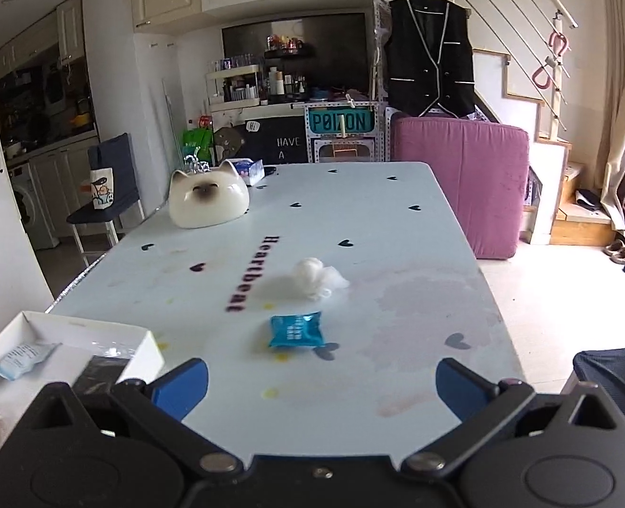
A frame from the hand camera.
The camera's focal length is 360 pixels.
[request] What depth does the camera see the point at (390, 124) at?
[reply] 1.74 m
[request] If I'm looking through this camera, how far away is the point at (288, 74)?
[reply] 1.87 m
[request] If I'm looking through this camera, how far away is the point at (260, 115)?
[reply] 1.93 m
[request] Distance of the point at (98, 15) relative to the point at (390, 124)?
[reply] 1.99 m
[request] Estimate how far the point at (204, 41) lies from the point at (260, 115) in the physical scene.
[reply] 0.83 m
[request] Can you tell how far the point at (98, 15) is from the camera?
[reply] 1.56 m
